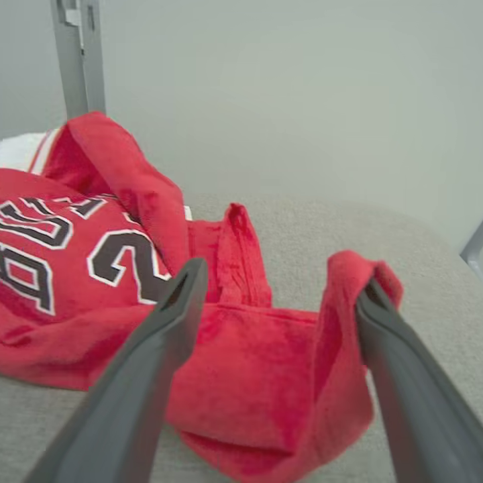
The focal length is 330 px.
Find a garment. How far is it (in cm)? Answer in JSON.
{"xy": [11, 255], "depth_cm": 19.2}
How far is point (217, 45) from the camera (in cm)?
57.9
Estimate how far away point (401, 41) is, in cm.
60.1
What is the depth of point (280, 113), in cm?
65.9
